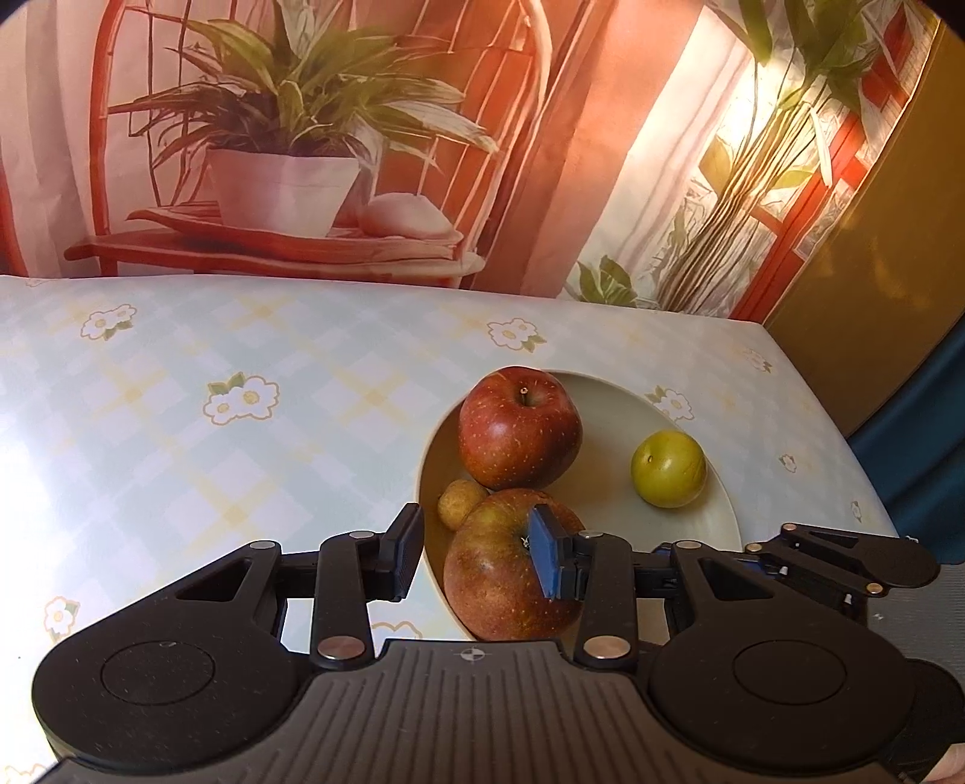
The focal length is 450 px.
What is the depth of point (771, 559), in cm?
15.2
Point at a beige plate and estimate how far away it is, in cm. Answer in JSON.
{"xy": [594, 488], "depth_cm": 25.8}
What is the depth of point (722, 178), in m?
0.424
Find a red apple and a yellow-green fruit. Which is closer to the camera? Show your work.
Red apple: at (520, 428), depth ≈ 20.1 cm
Yellow-green fruit: at (668, 467), depth ≈ 23.8 cm
Compare the depths: 20.1 < 23.8
Closer: red apple
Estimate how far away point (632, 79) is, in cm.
32.0
